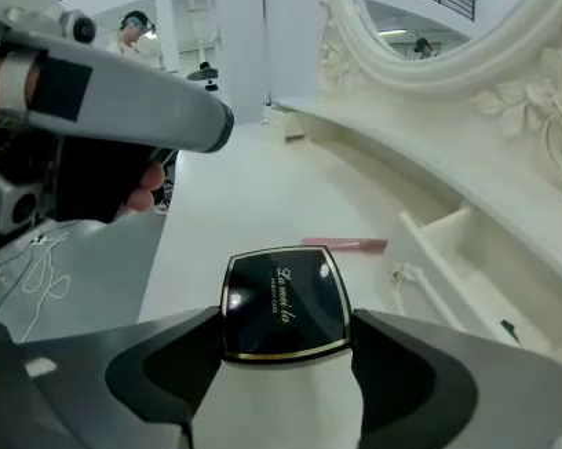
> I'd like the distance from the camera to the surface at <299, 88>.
around 72.5 centimetres
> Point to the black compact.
<283, 302>
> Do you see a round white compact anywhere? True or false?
false
